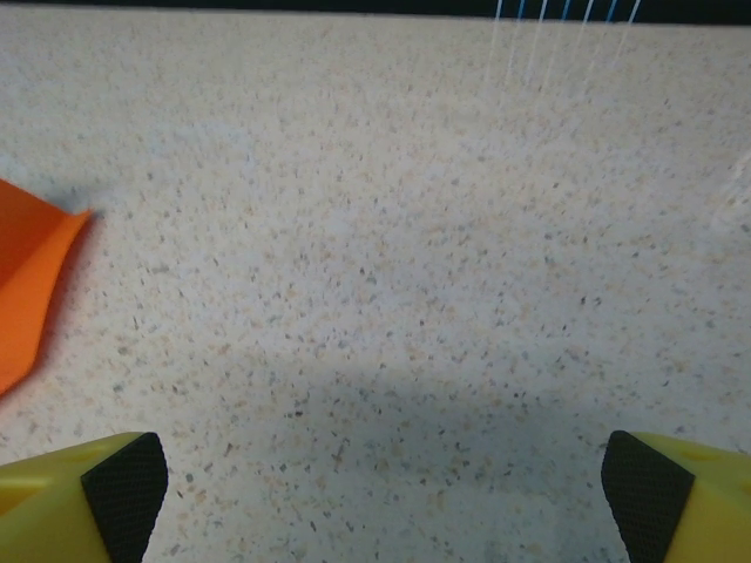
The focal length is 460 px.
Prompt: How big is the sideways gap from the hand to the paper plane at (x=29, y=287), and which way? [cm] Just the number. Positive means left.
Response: 16.1

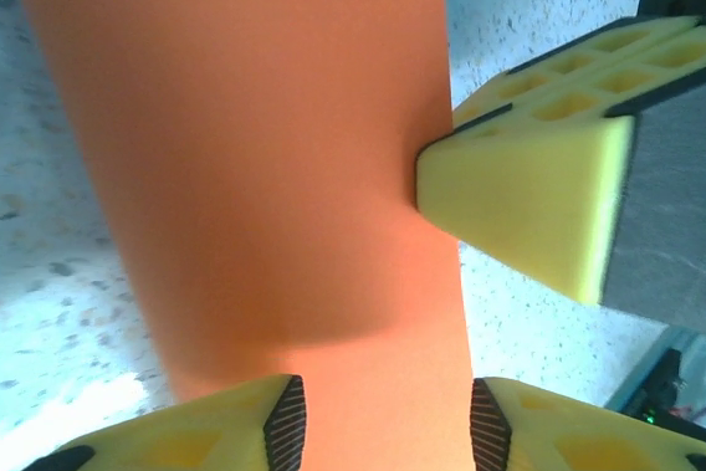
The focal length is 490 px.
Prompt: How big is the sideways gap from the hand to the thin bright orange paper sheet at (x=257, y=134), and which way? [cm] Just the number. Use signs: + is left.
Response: 2.5

